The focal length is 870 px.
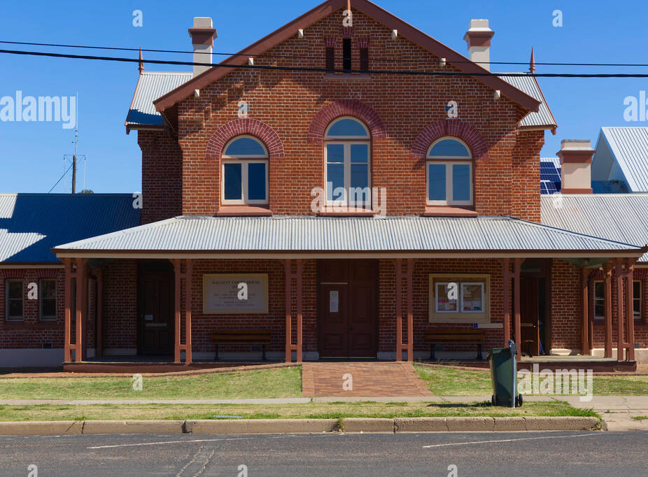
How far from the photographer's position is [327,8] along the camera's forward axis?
898 inches

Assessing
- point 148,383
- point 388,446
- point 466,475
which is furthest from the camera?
point 148,383

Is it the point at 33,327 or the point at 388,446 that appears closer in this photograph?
the point at 388,446

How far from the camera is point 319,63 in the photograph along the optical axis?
75.6 feet

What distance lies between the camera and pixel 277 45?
22921 mm

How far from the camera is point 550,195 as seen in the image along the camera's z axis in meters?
27.5

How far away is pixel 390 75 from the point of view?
910 inches

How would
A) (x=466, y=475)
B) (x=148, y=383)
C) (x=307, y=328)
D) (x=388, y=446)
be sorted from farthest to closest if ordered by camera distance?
(x=307, y=328), (x=148, y=383), (x=388, y=446), (x=466, y=475)

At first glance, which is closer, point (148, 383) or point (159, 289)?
point (148, 383)

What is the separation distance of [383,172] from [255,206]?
3540 millimetres

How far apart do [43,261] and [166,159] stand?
4.48 m

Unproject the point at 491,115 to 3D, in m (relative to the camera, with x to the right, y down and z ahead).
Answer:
(4.48, -3.30, 23.05)

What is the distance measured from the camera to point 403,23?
74.6 feet

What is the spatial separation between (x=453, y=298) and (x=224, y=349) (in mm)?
6201

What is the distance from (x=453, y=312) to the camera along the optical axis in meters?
22.9

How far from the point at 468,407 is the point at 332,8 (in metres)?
12.4

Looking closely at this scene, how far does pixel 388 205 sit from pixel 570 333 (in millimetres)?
6376

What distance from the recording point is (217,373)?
1983cm

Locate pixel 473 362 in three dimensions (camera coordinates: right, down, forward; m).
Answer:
(3.74, 3.11, 21.61)

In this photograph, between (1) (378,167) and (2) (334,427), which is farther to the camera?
(1) (378,167)

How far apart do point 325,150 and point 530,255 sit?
6110mm

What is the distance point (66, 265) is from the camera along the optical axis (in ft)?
69.8

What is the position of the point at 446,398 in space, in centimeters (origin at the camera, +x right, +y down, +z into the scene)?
(225, 294, 1591)
